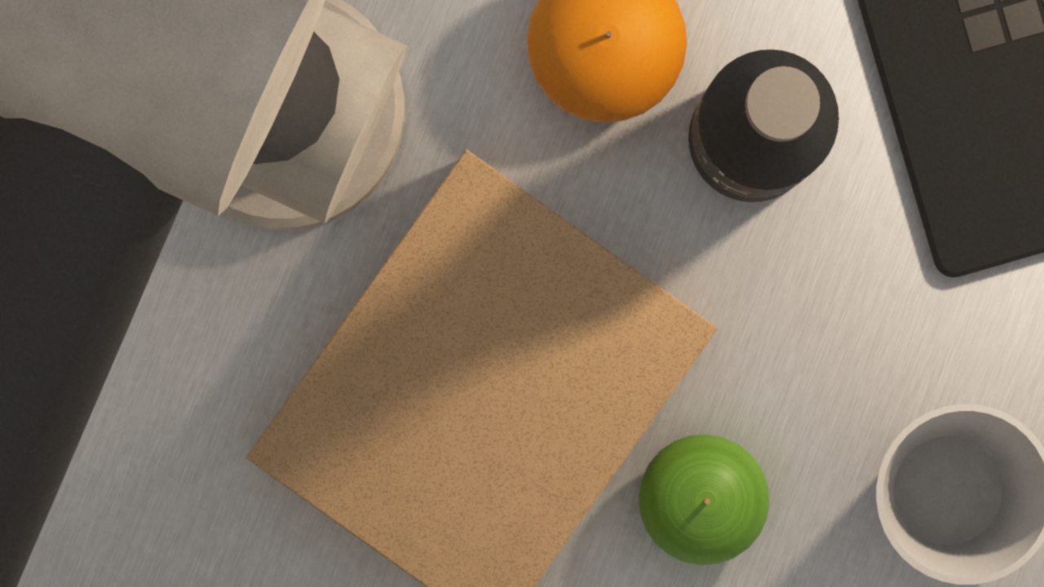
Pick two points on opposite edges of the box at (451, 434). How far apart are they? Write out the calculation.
True size ≈ 17.1 cm
Edge pixels: (371, 547), (591, 239)
Apparent size = √((591 - 371)² + (547 - 239)²) = 379 px
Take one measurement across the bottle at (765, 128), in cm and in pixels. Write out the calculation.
True size ≈ 5.8 cm
Edge pixels: (715, 78), (810, 173)
Apparent size = √((810 - 715)² + (173 - 78)²) = 134 px
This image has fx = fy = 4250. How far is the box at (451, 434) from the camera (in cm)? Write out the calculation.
Depth = focal length · true size / apparent size = 4250 · 17.1 / 379 = 191.8 cm
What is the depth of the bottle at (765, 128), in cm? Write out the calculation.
Depth = focal length · true size / apparent size = 4250 · 5.8 / 134 = 184.0 cm
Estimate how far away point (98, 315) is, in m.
1.344
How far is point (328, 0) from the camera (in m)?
1.952
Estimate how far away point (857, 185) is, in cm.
198.4
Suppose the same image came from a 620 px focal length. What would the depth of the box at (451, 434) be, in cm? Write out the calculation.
Depth = focal length · true size / apparent size = 620 · 17.1 / 379 = 28.0 cm
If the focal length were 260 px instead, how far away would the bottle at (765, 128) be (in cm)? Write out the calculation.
Depth = focal length · true size / apparent size = 260 · 5.8 / 134 = 11.3 cm
